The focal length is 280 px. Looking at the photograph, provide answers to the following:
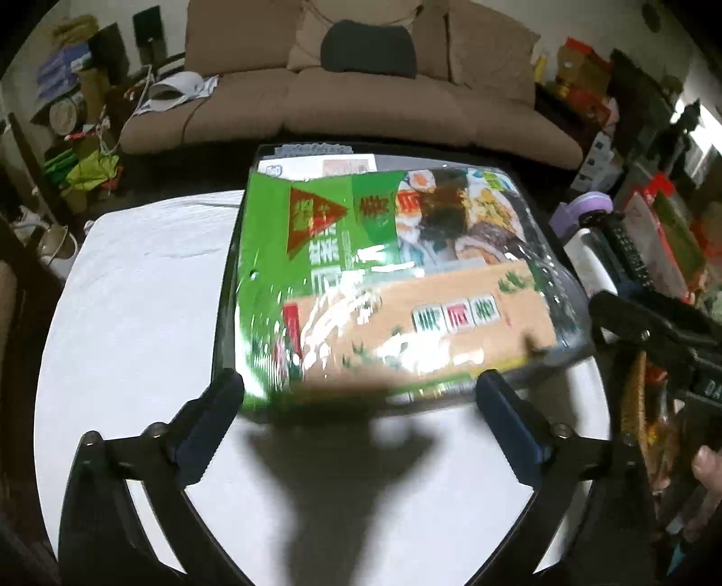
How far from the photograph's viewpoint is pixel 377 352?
17.7 centimetres

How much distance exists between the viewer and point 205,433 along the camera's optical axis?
0.232 feet

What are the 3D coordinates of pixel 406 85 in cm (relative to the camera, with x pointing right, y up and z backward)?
(17.8, 75.3, -80.8)

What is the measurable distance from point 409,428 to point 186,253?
13.50 inches

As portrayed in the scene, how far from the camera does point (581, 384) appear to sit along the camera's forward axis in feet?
0.886

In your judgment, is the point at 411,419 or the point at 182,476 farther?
the point at 411,419

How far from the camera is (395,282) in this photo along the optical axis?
0.654 ft

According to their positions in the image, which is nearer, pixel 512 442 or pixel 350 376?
pixel 512 442

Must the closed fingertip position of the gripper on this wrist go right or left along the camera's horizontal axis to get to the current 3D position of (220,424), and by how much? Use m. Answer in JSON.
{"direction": "left", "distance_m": 0.049}

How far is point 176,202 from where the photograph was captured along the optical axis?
353mm

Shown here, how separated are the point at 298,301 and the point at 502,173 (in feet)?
0.859

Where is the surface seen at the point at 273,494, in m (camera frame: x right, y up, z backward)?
(-0.076, -0.184, -0.192)

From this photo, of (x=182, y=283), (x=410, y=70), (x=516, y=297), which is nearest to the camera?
(x=516, y=297)

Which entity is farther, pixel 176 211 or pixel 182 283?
pixel 176 211

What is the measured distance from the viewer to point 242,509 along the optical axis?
0.177 meters

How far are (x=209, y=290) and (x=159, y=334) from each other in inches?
3.26

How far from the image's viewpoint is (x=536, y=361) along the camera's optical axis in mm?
172

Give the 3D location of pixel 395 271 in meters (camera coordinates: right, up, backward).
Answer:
(0.027, 0.014, -0.205)

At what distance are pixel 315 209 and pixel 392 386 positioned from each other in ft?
0.520

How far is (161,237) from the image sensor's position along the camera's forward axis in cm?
32.5

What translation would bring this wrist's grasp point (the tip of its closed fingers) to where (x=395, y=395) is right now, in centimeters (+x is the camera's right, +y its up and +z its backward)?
(2.3, -3.2, -3.5)

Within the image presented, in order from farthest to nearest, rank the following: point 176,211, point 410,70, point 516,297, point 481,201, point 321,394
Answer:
point 410,70 → point 176,211 → point 481,201 → point 516,297 → point 321,394

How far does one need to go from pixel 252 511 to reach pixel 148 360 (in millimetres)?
196

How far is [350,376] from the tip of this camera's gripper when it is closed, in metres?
0.044

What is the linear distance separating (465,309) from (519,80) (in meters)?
1.492

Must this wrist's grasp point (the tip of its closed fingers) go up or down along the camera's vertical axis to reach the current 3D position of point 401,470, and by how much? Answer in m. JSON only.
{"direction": "down", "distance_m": 0.133}

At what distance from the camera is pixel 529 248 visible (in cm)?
22.2
